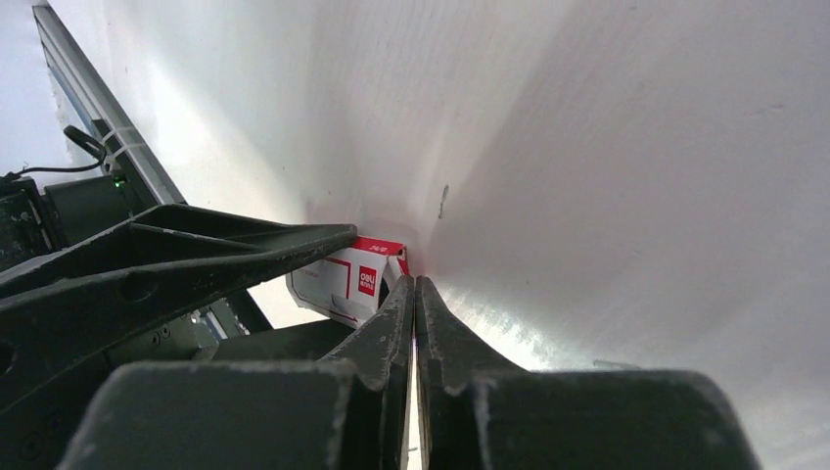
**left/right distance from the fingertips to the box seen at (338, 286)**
Left 3.0 centimeters.

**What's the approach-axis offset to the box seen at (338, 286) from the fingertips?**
1.0 centimeters.

